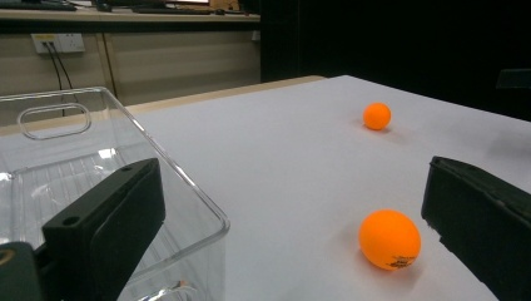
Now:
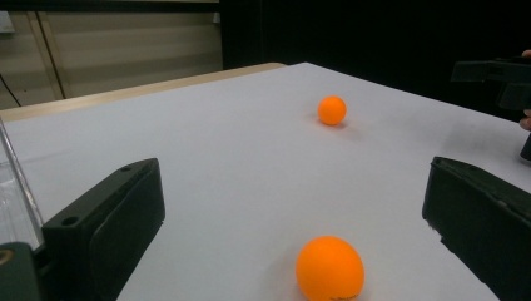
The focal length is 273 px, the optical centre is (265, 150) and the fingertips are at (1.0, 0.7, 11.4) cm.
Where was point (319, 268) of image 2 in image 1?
[381, 233]
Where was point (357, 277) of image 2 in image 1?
[415, 242]
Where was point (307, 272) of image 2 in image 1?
[369, 238]
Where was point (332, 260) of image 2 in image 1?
[393, 226]
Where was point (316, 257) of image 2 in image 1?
[378, 225]
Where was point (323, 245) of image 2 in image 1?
[383, 216]
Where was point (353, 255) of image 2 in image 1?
[410, 224]
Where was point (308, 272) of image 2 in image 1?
[370, 238]
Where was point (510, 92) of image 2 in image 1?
out of view
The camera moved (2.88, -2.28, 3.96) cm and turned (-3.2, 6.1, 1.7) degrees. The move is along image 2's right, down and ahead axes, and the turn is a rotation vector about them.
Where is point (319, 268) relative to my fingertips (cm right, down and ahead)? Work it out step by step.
In image 1: (381, 233)
Lens distortion: small
Without the rotation = (381, 233) rotated by (3.2, -6.1, -1.7) degrees = (349, 211)
Shift in y = 211 - 268 = -57 px
Pixels from centre = 211 - 150 = 61 px
Depth = (focal length × move down - pixels from centre × move ahead) / shift = (273 × (-2.28) - 61 × 3.96) / (-57) = (-622.44 - 241.56) / (-57) = -864 / (-57) = 15.2 cm
Right of the camera = (x - centre x) × depth / focal length = (319 - 265) × 15.2 / 273 = 3.0 cm
Down from the camera = (y - centre y) × depth / focal length = (268 - 150) × 15.2 / 273 = 6.6 cm
Offset = (right, down, depth) - fingertips = (3.0, 6.6, 15.2) - (1.0, 0.7, 11.4) = (2.0, 5.9, 3.8) cm
Between the fingers? no
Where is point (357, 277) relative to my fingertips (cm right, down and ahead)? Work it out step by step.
In image 1: (415, 242)
Lens distortion: small
Without the rotation = (415, 242) rotated by (3.2, -6.1, -1.7) degrees = (379, 217)
Shift in y = 217 - 277 = -60 px
Pixels from centre = 217 - 150 = 67 px
Depth = (focal length × move down - pixels from centre × move ahead) / shift = (273 × (-2.28) - 67 × 3.96) / (-60) = (-622.44 - 265.32) / (-60) = -887.76 / (-60) = 14.8 cm
Right of the camera = (x - centre x) × depth / focal length = (357 - 265) × 14.8 / 273 = 5.0 cm
Down from the camera = (y - centre y) × depth / focal length = (277 - 150) × 14.8 / 273 = 6.9 cm
Offset = (right, down, depth) - fingertips = (5.0, 6.9, 14.8) - (1.0, 0.7, 11.4) = (4.0, 6.2, 3.4) cm
Between the fingers? no
